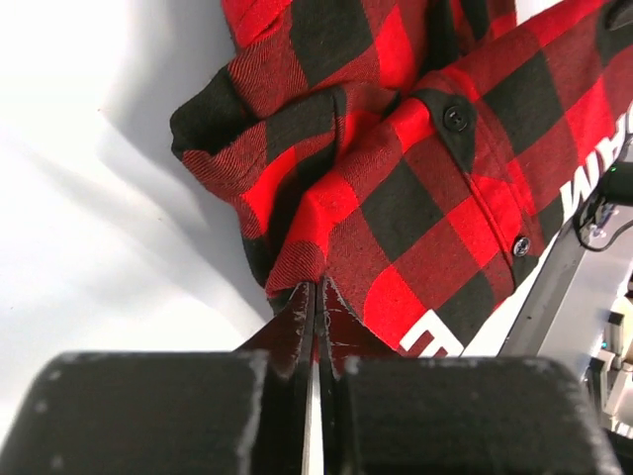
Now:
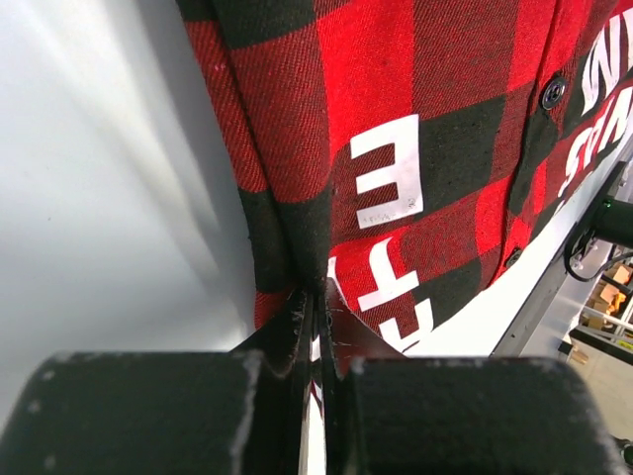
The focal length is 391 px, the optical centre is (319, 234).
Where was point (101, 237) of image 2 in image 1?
[49, 318]
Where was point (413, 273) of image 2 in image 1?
hidden
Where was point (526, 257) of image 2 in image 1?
hidden
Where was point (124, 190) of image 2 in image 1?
[58, 281]
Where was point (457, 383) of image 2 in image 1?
on the gripper
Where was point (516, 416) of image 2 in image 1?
on the gripper
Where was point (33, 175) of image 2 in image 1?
out of view
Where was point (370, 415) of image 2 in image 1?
on the gripper
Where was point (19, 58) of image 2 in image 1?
out of view
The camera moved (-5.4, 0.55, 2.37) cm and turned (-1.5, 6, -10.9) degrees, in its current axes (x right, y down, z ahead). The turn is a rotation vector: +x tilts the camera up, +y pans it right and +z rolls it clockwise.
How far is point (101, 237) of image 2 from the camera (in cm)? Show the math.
In image 1: (49, 318)
Lens distortion: small
With the camera's turn undone = (49, 318) rotated by (1.5, -6, 10.9) degrees = (-26, 253)
Disparity in x = -26 − 101 = -127 px
Pixels from centre = -26 − 319 = -345 px
Depth = (focal length × move right − pixels from centre × move ahead) / disparity = (391 × (-5.4) − (-345) × 2.37) / (-127) = (-2111.4 − (-817.65)) / (-127) = -1293.75 / (-127) = 10.2 cm
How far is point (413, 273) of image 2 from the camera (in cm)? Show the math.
In image 1: hidden, so can't triangulate
Depth by eye ≈ 19.3 cm
